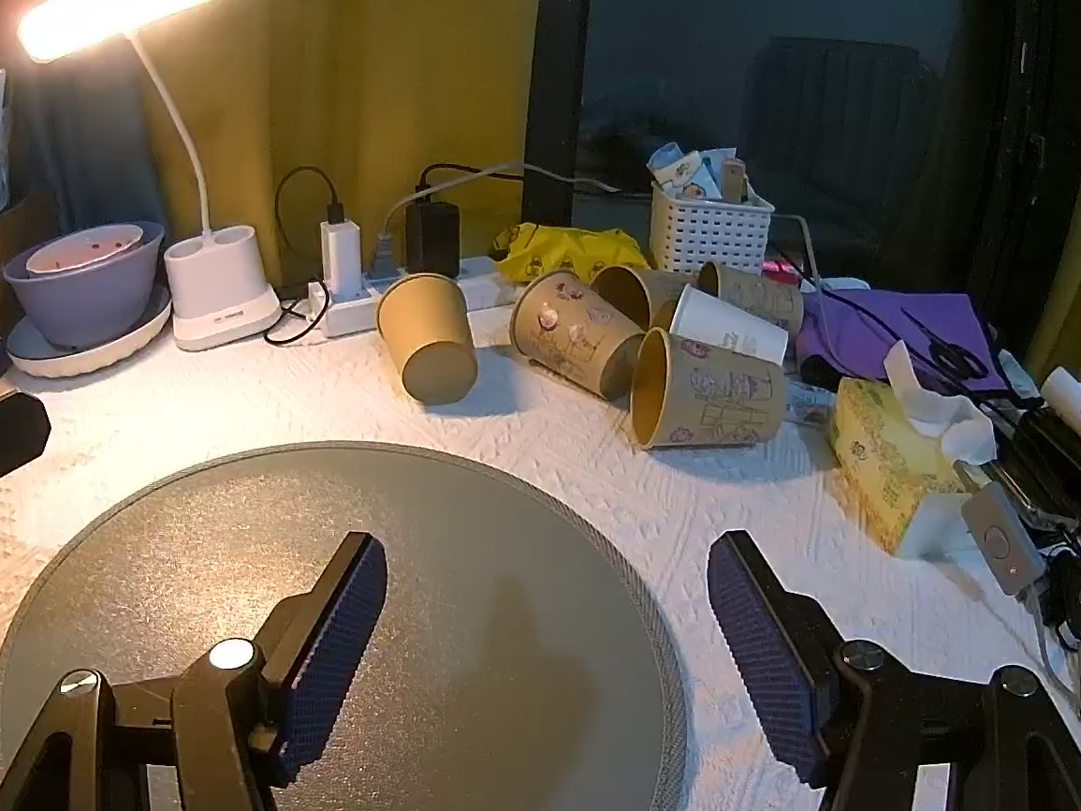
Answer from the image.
Query: Width of the plain brown paper cup at (421, 312) greater than 10 centimetres? True or false?
Result: False
Query: Of the plain brown paper cup at (421, 312) and the white lattice basket at (686, 236), which one is farther from the camera?
Result: In this photo, of the white lattice basket at (686, 236) and the plain brown paper cup at (421, 312), the more distant one is the white lattice basket.
Query: What's the camera's distance to the lavender bowl at (83, 308)?
Result: As far as I can tell, the lavender bowl at (83, 308) is 36.1 centimetres from the camera.
